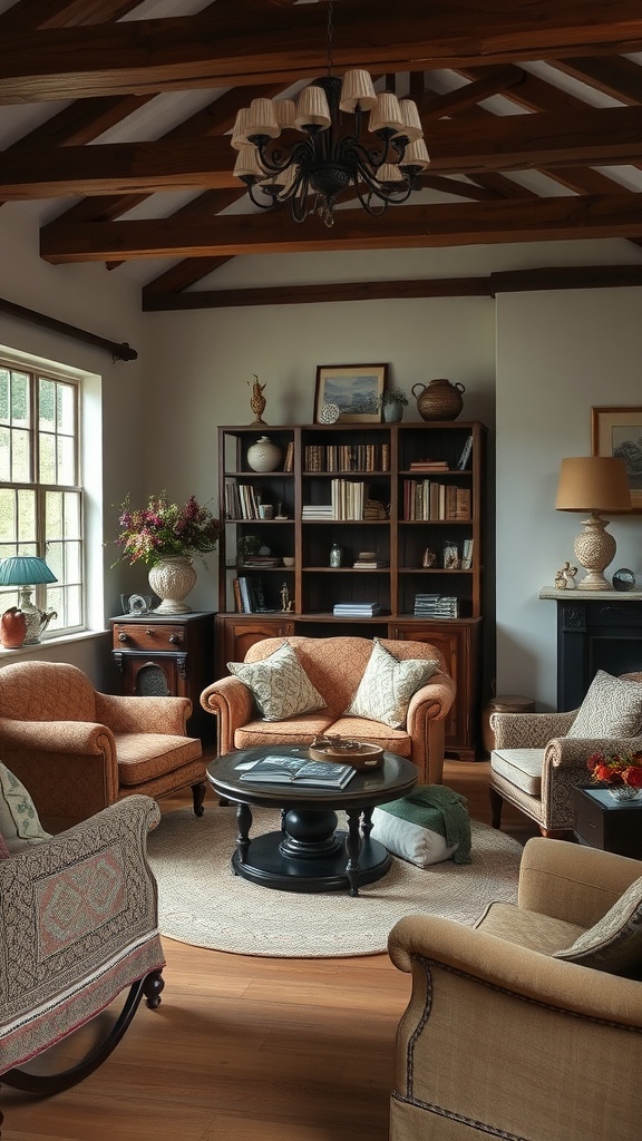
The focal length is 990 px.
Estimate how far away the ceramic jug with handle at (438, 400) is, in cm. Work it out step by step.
Opposite edges: (411, 394), (464, 394)
Physical span ≈ 35.4 cm
Span in the image = 464 − 411 = 53 px
Depth = focal length × physical span ÷ span in the image = 990 × 35.4 ÷ 53 = 661.2 cm
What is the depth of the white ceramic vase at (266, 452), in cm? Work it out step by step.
Opposite edges: (264, 436), (264, 474)
Physical span ≈ 26.7 cm
Span in the image = 474 − 436 = 38 px
Depth = focal length × physical span ÷ span in the image = 990 × 26.7 ÷ 38 = 695.6 cm
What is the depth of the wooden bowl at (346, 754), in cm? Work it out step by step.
Opposite edges: (308, 751), (383, 758)
Physical span ≈ 32.6 cm
Span in the image = √((383 − 308)² + (758 − 751)²) = 75 px
Depth = focal length × physical span ÷ span in the image = 990 × 32.6 ÷ 75 = 430.3 cm
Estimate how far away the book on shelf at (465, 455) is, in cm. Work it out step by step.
Opposite edges: (472, 435), (459, 470)
Physical span ≈ 24.7 cm
Span in the image = √((472 − 459)² + (470 − 435)²) = 37 px
Depth = focal length × physical span ÷ span in the image = 990 × 24.7 ÷ 37 = 660.9 cm
